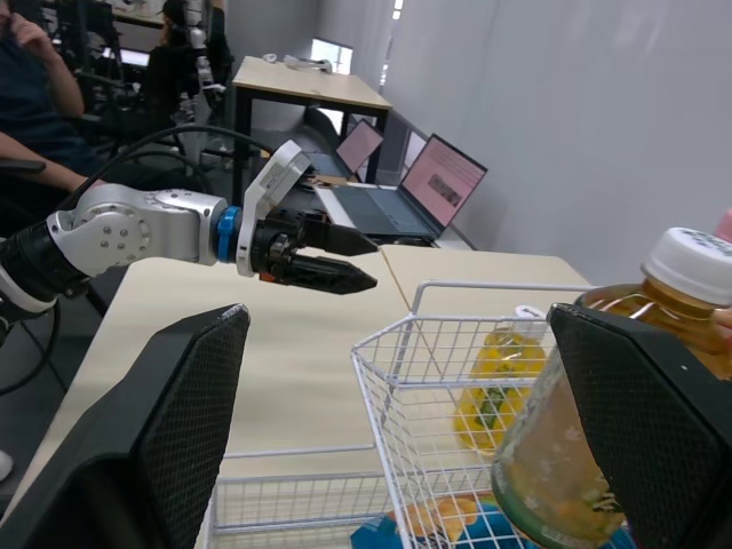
> Work out how much farther the seated person seen at (x=34, y=114) lies from the camera than the point at (x=288, y=503) does. [inches] Reply in plain English.
In this image, the seated person seen at (x=34, y=114) is behind the point at (x=288, y=503) by roughly 25.7 inches.
> So how far away from us is the point at (x=116, y=236) in this picture? [inches] Reply in plain English.
The point at (x=116, y=236) sits 13.7 inches from the camera.
> If I'm looking through this camera, how far away is the point at (x=677, y=517)? [inches] Reply in plain English.
By my estimate, the point at (x=677, y=517) is 2.5 inches from the camera.
> Which is nearer in depth, the point at (x=655, y=500) or the point at (x=514, y=336)? Reply in plain English.
Of the two, the point at (x=655, y=500) and the point at (x=514, y=336), the one nearest the camera is the point at (x=655, y=500).
> hey which is further back, the point at (x=190, y=318) or the point at (x=121, y=318)
Reply in plain English.
As for the point at (x=190, y=318) and the point at (x=121, y=318), the farther away is the point at (x=121, y=318).
